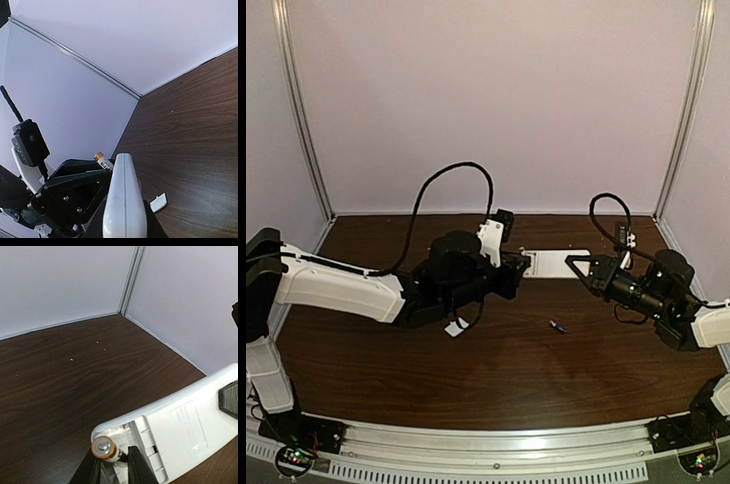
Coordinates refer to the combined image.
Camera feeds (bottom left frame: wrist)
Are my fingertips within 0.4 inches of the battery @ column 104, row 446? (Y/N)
N.
